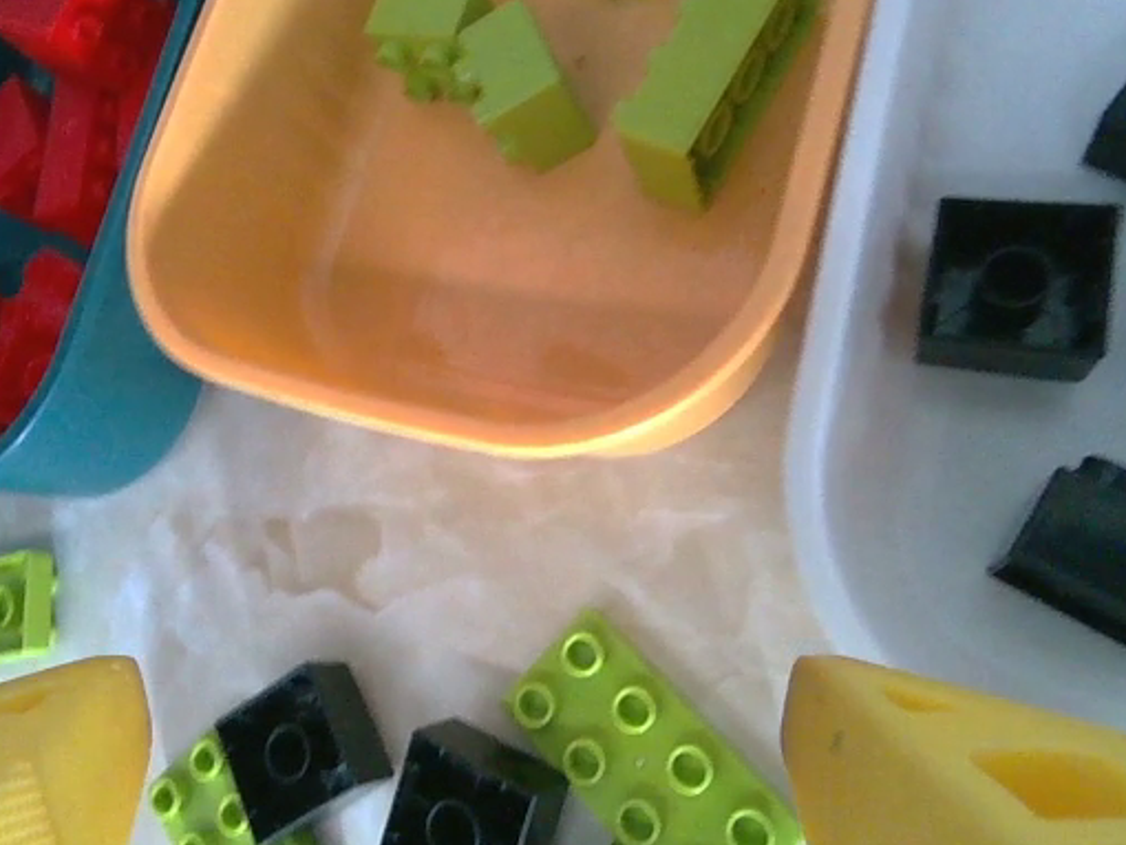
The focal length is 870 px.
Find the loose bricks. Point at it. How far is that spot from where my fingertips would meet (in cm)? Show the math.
Where the fingertips would meet: pixel (467, 701), depth ≈ 9.3 cm
Loose bricks: pixel (650, 740), depth ≈ 18.6 cm
Ahead = object depth - fingertip depth = 18.6 - 9.3 = 9.3 cm
Right of the fingertips ≈ 4.0 cm
Down from the fingertips ≈ 4.4 cm
Straight-line distance = √(ahead² + right² + down²) = √(9.3² + 4.0² + 4.4²) = 11.0 cm
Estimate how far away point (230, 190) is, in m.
0.241
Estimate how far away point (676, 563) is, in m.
0.206
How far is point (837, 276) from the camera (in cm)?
14.4
